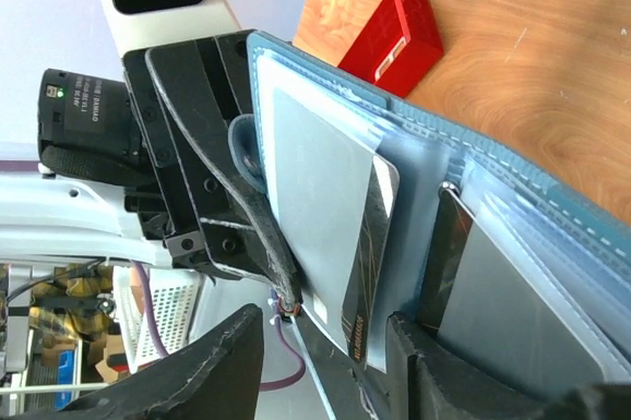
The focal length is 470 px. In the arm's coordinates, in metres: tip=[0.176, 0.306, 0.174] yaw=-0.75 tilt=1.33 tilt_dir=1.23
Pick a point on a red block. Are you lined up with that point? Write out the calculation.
Red block: pixel (396, 49)
Going straight down, the gripper lands at: (606, 331)
Offset right in the picture ≈ -0.113 m
Offset up in the picture ≈ 0.217 m
Picture right, in the arm's axes = (cos(yaw), sin(yaw)) = (cos(-0.75), sin(-0.75)) = (0.732, -0.682)
Picture up, in the arm's axes = (-sin(yaw), cos(yaw)) = (0.682, 0.732)
Move = offset right × picture right + offset up × picture up = -0.113 × (0.732, -0.682) + 0.217 × (0.682, 0.732) = (0.065, 0.236) m
Target = tip + move = (0.176, 0.306) + (0.065, 0.236) = (0.241, 0.542) m
Distance to move = √(0.065² + 0.236²) = 0.245 m
Lined up (within 0.02 m)? 0.245 ≥ 0.02, so no
